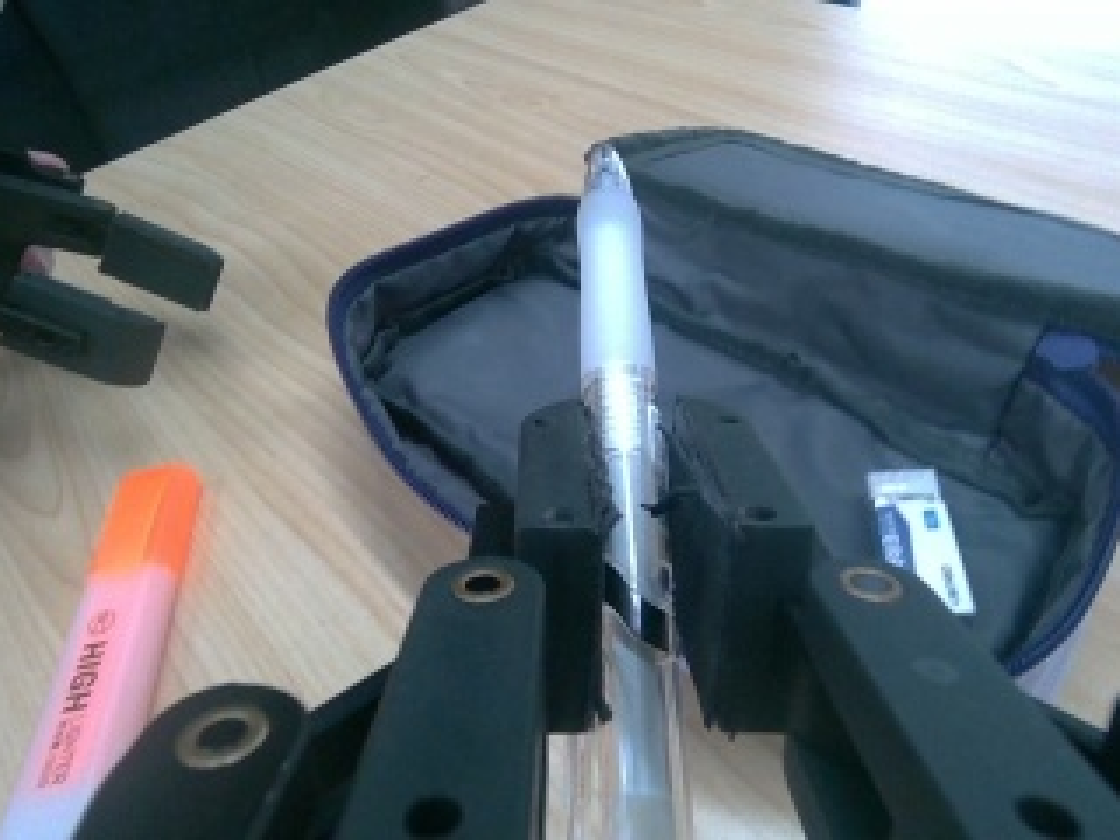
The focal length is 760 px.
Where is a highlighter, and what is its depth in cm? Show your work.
Location: (113, 631)
Opposite edges: (69, 644), (159, 675)
Size in the image = sqrt((159 - 69)^2 + (675 - 644)^2) = 95 px
True size: about 2.4 cm
Depth = focal length * true size / size in the image = 760 * 2.4 / 95 = 19.2 cm
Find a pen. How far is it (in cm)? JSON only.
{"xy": [614, 278], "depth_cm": 11.1}
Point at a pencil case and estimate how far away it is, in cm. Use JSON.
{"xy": [946, 330], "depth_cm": 21.5}
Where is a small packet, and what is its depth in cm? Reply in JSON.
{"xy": [922, 533], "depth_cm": 18.4}
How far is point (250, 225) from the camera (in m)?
0.368
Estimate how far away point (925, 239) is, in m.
0.230
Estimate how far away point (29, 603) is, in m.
0.226
